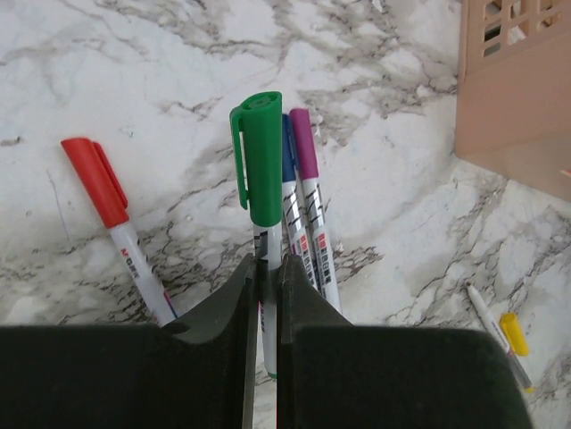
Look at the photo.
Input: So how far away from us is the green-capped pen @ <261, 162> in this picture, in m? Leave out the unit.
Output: 0.100
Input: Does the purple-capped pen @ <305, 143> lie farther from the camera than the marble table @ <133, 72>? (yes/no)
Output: yes
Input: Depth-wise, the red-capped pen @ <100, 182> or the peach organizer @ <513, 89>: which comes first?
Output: red-capped pen
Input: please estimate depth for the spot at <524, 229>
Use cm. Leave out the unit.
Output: 33.7
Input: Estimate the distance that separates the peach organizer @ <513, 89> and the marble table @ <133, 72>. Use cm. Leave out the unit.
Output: 25.7
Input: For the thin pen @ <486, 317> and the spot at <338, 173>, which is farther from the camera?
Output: thin pen @ <486, 317>
